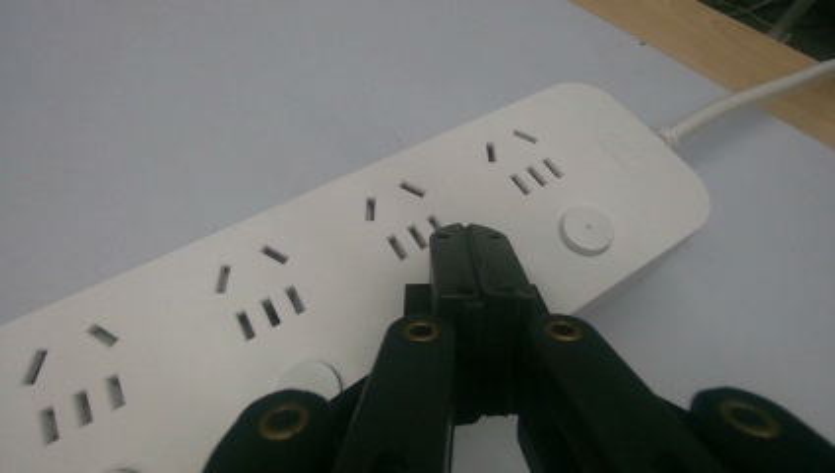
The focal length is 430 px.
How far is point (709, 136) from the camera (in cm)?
17.9
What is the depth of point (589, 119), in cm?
13.8
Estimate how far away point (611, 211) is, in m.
0.121
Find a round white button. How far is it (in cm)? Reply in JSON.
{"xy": [587, 231], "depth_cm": 11.6}
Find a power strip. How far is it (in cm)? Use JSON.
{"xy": [136, 365], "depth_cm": 9.4}
